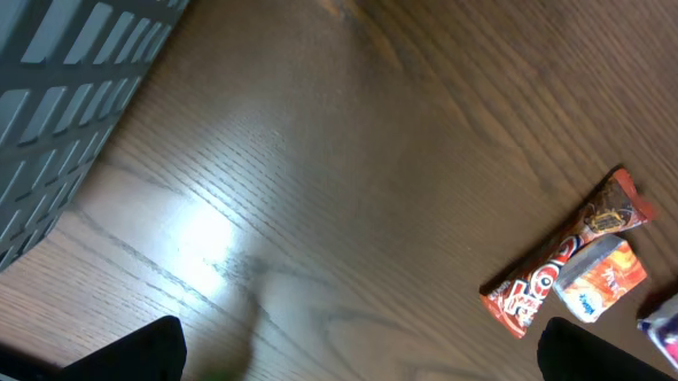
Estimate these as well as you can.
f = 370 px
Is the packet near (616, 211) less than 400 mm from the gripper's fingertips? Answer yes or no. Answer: yes
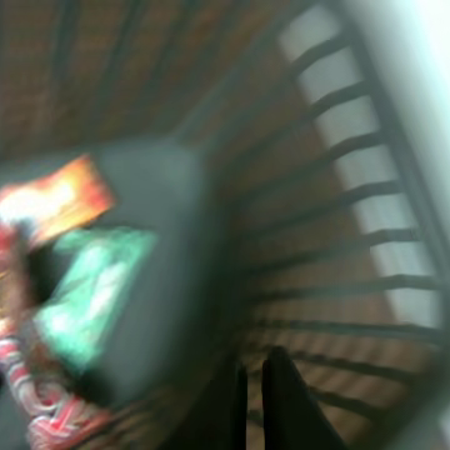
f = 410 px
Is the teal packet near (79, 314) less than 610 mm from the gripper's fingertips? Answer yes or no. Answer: yes
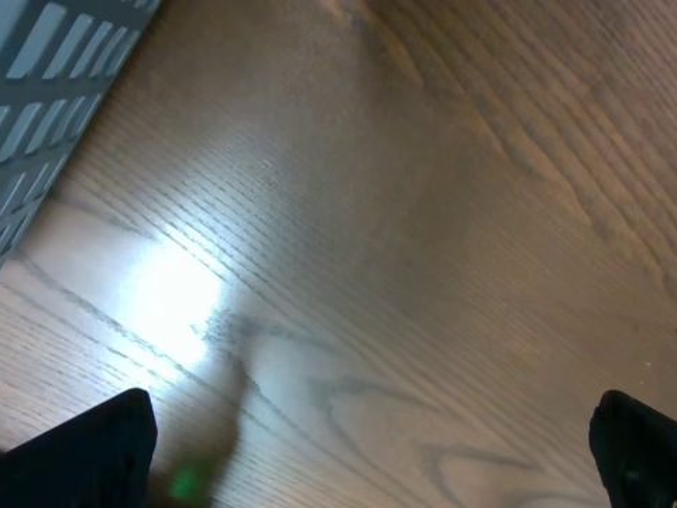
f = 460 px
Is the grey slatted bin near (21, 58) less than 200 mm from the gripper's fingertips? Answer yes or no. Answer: yes
